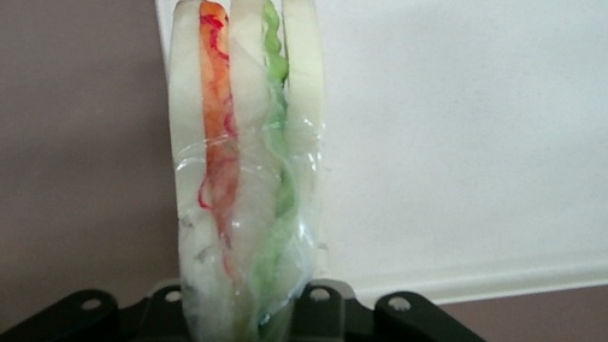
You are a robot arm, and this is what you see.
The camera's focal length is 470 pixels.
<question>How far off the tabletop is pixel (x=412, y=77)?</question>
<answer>~0 mm.</answer>
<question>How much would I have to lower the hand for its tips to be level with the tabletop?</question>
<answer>~139 mm.</answer>
